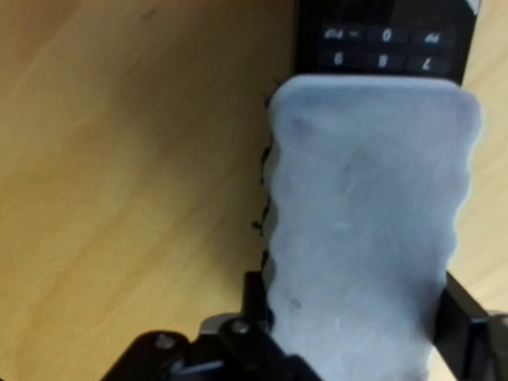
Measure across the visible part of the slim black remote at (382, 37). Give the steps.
True size ~ 5.1 cm
Edges: (294, 32), (471, 43)
Size in the image = sqrt((471 - 294)**2 + (43 - 32)**2) = 177 px
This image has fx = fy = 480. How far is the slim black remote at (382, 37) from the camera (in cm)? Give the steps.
Depth = focal length * true size / size in the image = 480 * 5.1 / 177 = 13.8 cm
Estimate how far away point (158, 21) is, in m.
0.165
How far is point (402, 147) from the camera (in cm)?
13.2
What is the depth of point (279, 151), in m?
0.131
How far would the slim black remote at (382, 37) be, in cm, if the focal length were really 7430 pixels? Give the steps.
Depth = focal length * true size / size in the image = 7430 * 5.1 / 177 = 214.1 cm
